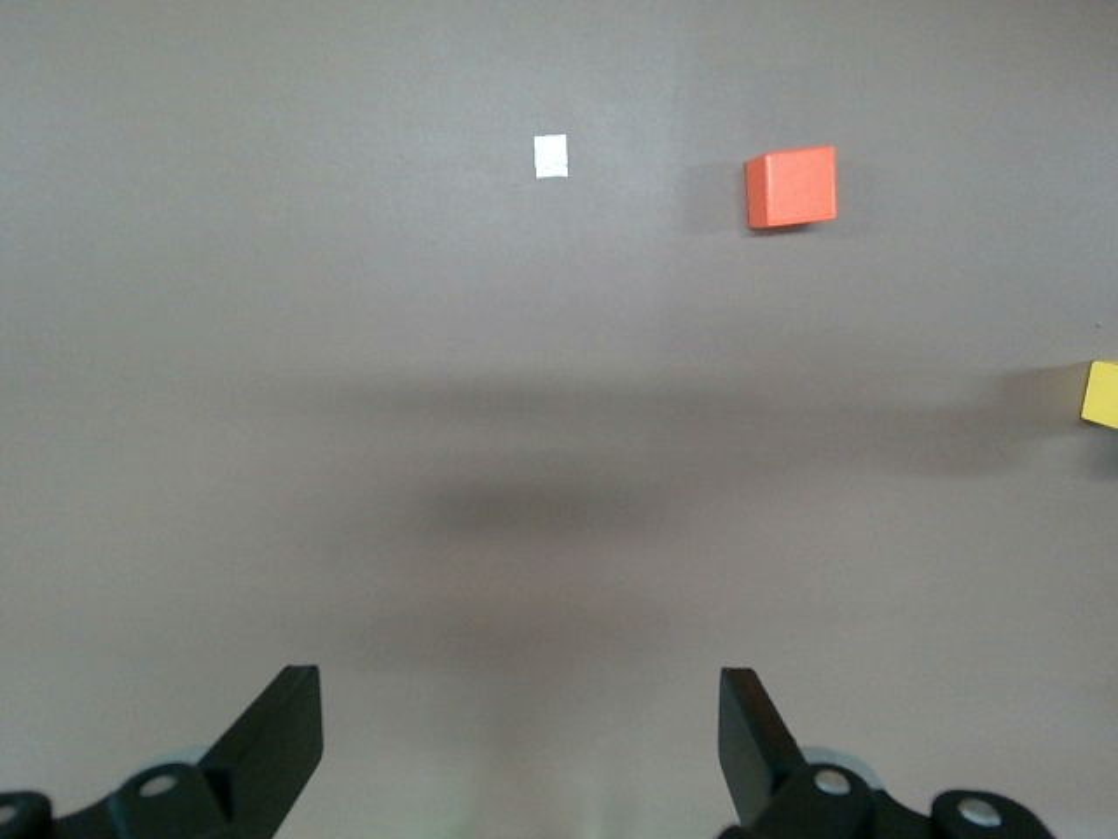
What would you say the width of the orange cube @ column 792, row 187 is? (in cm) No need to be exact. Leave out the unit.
6
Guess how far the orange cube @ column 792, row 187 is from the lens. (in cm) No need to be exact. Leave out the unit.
47
